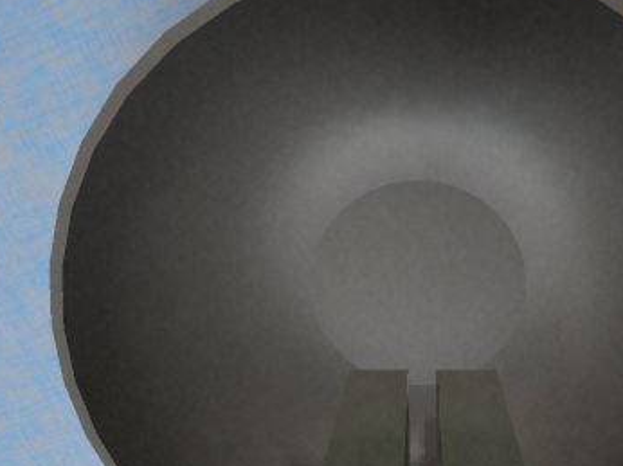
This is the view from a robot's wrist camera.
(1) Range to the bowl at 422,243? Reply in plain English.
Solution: Roughly 17.9 centimeters from the viewpoint.
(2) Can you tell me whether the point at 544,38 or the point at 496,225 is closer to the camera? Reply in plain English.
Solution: The point at 544,38 is nearer.
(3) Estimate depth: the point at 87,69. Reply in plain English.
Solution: Depth: 19.2 centimeters.
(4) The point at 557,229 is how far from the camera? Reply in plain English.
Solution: Depth: 16.7 centimeters.
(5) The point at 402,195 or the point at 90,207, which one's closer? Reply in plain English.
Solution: The point at 90,207 is nearer.
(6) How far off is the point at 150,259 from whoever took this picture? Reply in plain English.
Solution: The point at 150,259 sits about 16.8 centimeters away.
